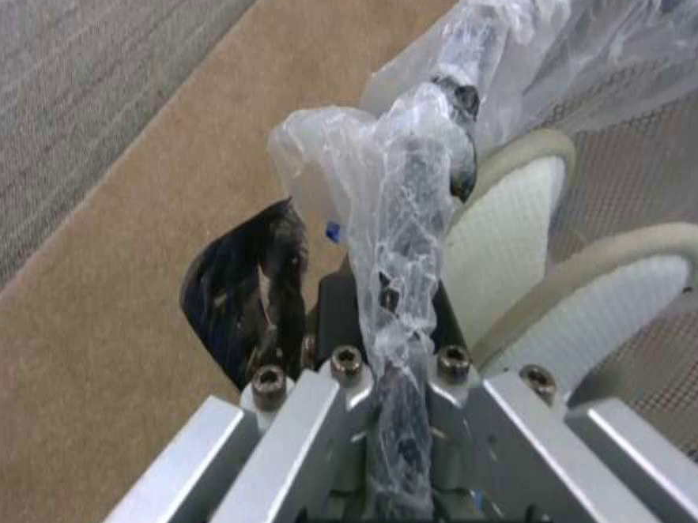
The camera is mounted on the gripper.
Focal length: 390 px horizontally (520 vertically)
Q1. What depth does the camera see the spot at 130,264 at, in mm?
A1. That's 433 millimeters.

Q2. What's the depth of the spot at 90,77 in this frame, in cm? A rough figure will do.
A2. Estimated at 54 centimeters.

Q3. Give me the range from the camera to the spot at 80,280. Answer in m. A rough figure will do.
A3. About 0.41 meters from the camera.

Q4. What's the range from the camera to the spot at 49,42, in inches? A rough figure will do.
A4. Close to 21 inches.

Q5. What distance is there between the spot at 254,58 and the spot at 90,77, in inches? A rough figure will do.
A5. They're about 10 inches apart.

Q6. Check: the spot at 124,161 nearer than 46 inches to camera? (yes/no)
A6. Yes

